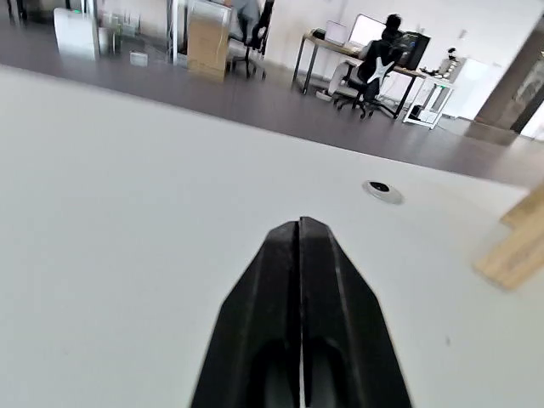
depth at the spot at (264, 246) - 0.074 metres
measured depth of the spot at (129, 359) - 0.153 metres
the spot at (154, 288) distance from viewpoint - 0.192 metres
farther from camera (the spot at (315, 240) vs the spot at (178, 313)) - the spot at (178, 313)
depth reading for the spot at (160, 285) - 0.195 metres
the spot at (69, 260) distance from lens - 0.190 metres
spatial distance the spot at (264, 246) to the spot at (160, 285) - 0.156 metres
